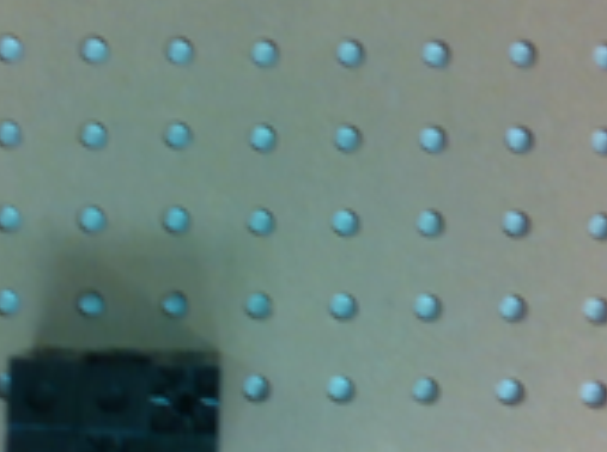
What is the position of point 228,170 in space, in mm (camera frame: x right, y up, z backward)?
(-22, 16, -324)

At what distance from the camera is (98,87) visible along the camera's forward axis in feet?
1.056

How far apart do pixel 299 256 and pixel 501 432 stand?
0.078 meters

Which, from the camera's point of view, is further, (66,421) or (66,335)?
(66,335)

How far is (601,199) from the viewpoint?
0.333 m

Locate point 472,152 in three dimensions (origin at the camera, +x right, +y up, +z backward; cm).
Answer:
(4.9, 2.1, -33.0)

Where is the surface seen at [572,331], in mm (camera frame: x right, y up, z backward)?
(78, -31, -331)

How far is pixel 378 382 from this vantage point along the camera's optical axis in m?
0.325

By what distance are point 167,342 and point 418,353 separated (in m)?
0.074

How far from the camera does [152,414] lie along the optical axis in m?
0.283

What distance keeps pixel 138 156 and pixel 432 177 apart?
0.284 ft

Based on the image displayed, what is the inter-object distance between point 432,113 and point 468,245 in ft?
0.132

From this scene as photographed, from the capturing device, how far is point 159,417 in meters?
0.284

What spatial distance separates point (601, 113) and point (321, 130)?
8.1 cm

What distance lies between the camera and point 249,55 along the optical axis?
0.326 m

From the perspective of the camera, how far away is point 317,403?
1.063 feet

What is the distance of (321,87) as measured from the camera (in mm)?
327

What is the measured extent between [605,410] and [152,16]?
0.576 ft

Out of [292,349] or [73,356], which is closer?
[73,356]

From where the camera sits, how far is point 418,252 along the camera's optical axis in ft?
1.075

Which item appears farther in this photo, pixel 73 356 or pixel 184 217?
pixel 184 217
